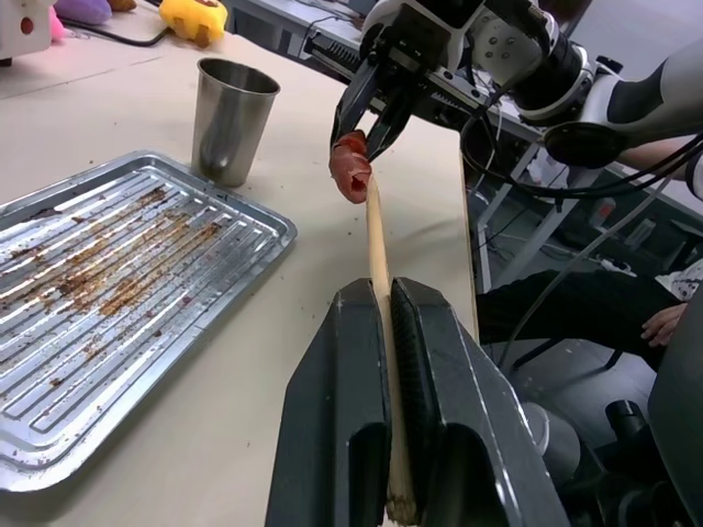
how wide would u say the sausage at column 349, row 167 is 2cm
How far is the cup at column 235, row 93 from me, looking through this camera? 31cm
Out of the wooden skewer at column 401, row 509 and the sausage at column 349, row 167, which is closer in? The wooden skewer
